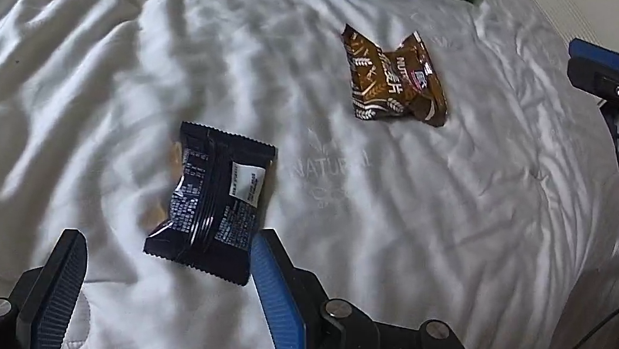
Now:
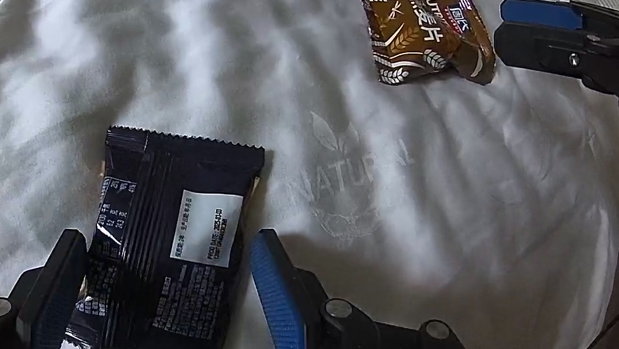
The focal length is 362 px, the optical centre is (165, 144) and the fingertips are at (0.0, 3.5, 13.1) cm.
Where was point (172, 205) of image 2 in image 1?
[224, 167]
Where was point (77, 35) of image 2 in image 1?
[169, 65]
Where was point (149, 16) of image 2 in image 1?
[213, 59]
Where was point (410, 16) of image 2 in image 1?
[381, 76]
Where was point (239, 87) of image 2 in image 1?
[266, 109]
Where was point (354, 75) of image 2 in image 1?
[337, 110]
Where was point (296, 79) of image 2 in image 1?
[300, 108]
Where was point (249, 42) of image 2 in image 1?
[274, 83]
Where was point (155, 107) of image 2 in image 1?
[216, 114]
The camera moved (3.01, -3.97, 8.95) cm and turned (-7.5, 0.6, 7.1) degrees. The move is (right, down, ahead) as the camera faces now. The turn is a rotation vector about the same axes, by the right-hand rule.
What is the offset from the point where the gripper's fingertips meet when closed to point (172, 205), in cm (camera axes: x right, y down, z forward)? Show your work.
Match in image 1: (224, 167)
Lens distortion: small
Without the rotation = (224, 167) rotated by (7.5, -0.6, -7.1) degrees = (220, 112)
Parallax in y = 112 − 205 = -93 px
Pixels from centre = 112 − 144 = -32 px
Depth = (focal length × move down − pixels from centre × move ahead) / parallax = (362 × (-3.97) − (-32) × 8.95) / (-93) = (-1437.14 − (-286.4)) / (-93) = -1150.74 / (-93) = 12.4 cm
Right of the camera = (x − centre x) × depth / focal length = (172 − 165) × 12.4 / 362 = 0.2 cm
Down from the camera = (y − centre y) × depth / focal length = (205 − 144) × 12.4 / 362 = 2.1 cm
From the fingertips = (right, down, depth) − fingertips = (0.2, 2.1, 12.4) − (0.0, 3.5, 13.1) = (0.2, -1.4, -0.7) cm
Between the fingers? maybe
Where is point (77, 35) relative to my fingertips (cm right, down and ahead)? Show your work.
Match in image 1: (169, 65)
Lens distortion: small
Without the rotation = (169, 65) rotated by (7.5, -0.6, -7.1) degrees = (152, 14)
Parallax in x = 152 − 77 = 75 px
Pixels from centre = 152 − 165 = -13 px
Depth = (focal length × move right − pixels from centre × move ahead) / parallax = (362 × 3.01 − (-13) × 8.95) / 75 = (1089.62 − (-116.35)) / 75 = 1205.97 / 75 = 16.1 cm
Right of the camera ≈ -4.1 cm
Down from the camera ≈ -5.1 cm
From the fingertips = (right, down, depth) − fingertips = (-4.1, -5.1, 16.1) − (0.0, 3.5, 13.1) = (-4.1, -8.6, 3.0) cm
Between the fingers? no
